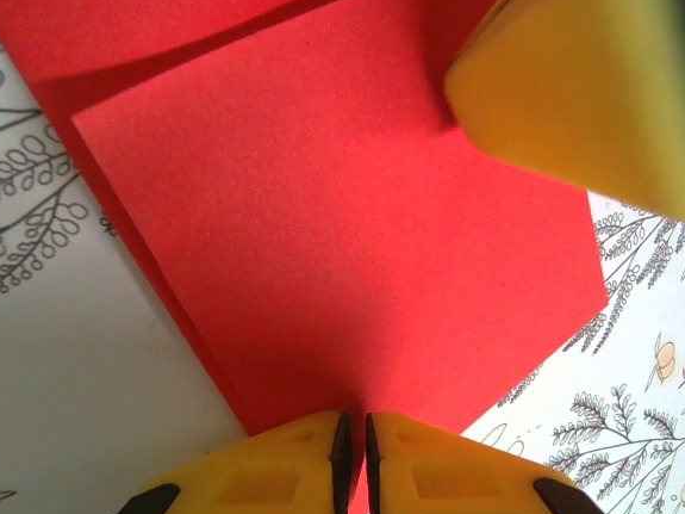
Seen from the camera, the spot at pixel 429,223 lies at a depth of 3.6in.
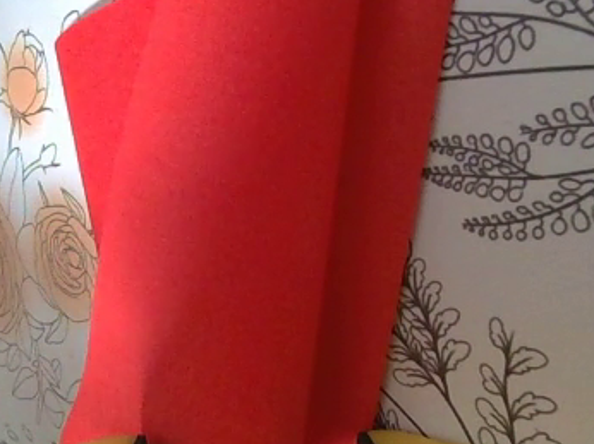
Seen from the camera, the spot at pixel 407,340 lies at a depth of 3.5in.
